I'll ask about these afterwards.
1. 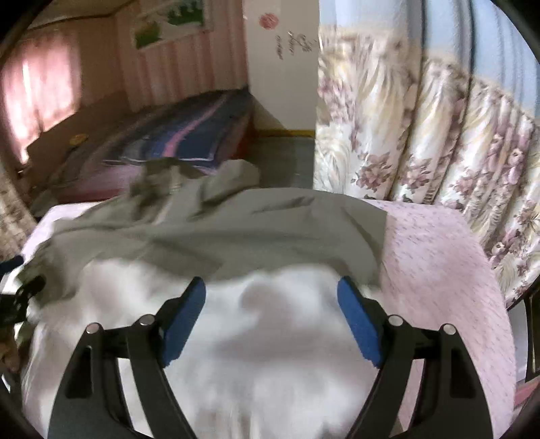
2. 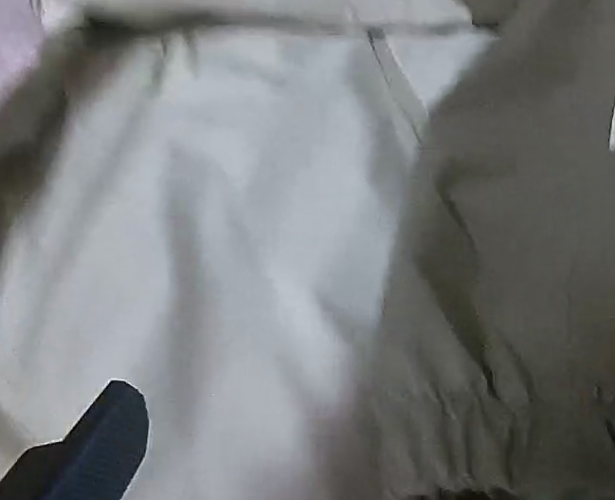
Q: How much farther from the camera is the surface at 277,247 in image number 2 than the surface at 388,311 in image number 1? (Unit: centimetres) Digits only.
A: 6.7
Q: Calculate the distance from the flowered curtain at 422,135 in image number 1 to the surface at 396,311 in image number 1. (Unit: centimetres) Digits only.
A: 23.1
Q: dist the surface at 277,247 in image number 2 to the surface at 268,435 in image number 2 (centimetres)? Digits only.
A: 7.9
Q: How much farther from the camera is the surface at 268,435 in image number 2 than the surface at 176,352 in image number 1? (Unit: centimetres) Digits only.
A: 11.4
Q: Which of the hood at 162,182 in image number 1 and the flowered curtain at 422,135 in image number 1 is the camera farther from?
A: hood
